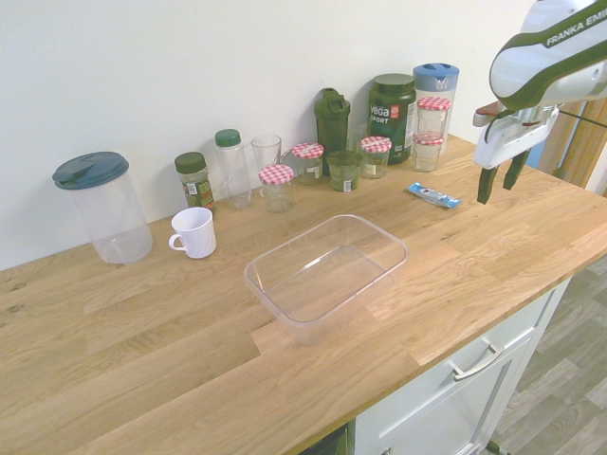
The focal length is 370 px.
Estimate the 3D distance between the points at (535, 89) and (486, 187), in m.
0.259
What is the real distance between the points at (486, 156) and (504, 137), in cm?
4.0
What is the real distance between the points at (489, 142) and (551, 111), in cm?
11.2
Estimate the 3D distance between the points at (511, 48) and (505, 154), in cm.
21.4
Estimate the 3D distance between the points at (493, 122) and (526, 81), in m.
0.133
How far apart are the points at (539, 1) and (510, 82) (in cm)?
16.2
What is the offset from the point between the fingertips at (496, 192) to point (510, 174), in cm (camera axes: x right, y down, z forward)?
3.0, -3.7, 0.2
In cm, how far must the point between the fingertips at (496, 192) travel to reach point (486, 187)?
6.5
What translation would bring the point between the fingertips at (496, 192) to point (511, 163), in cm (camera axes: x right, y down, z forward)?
2.6, -5.9, -0.9
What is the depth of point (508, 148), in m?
0.655
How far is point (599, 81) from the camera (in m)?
0.493
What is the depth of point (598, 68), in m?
0.483
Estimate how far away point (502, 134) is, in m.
0.616
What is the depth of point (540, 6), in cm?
54.8
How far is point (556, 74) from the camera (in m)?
0.449
